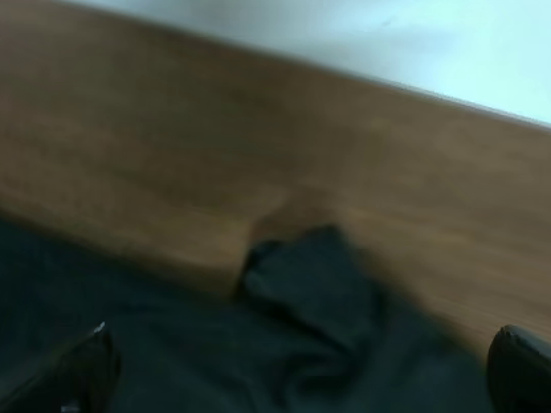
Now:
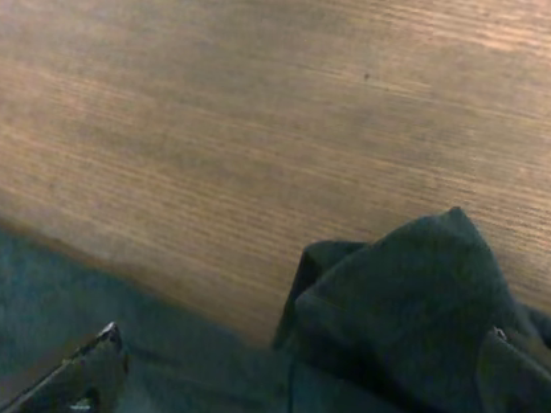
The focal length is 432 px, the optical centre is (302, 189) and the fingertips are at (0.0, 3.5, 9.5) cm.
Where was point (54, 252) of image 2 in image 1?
[82, 249]
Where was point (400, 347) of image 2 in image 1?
[304, 301]
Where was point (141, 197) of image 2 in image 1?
[143, 212]
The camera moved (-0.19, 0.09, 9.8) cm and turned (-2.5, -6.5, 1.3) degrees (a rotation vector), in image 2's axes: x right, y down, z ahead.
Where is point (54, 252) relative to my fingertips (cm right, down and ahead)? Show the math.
Same point in image 1: (82, 249)
Lens distortion: small
Without the rotation = (82, 249) rotated by (2.5, 6.5, -1.3) degrees = (143, 232)
Parallax in x = 143 − 54 = 89 px
Pixels from centre = 143 − 302 = -159 px
Depth = (focal length × move right − pixels from centre × move ahead) / parallax = (432 × (-0.19) − (-159) × 9.8) / 89 = (-82.08 − (-1558.2)) / 89 = 1476.12 / 89 = 16.6 cm
Right of the camera = (x − centre x) × depth / focal length = (54 − 302) × 16.6 / 432 = -9.5 cm
Down from the camera = (y − centre y) × depth / focal length = (252 − 189) × 16.6 / 432 = 2.4 cm
From the fingertips = (right, down, depth) − fingertips = (-9.5, 2.4, 16.6) − (0.0, 3.5, 9.5) = (-9.5, -1.1, 7.1) cm
Between the fingers? no
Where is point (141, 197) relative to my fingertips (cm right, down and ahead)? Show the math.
Same point in image 1: (143, 212)
Lens distortion: small
Without the rotation = (143, 212) rotated by (2.5, 6.5, -1.3) degrees = (197, 196)
Parallax in x = 197 − 141 = 56 px
Pixels from centre = 197 − 302 = -105 px
Depth = (focal length × move right − pixels from centre × move ahead) / parallax = (432 × (-0.19) − (-105) × 9.8) / 56 = (-82.08 − (-1029)) / 56 = 946.92 / 56 = 16.9 cm
Right of the camera = (x − centre x) × depth / focal length = (141 − 302) × 16.9 / 432 = -6.3 cm
Down from the camera = (y − centre y) × depth / focal length = (197 − 189) × 16.9 / 432 = 0.3 cm
From the fingertips = (right, down, depth) − fingertips = (-6.3, 0.3, 16.9) − (0.0, 3.5, 9.5) = (-6.3, -3.2, 7.4) cm
Between the fingers? no
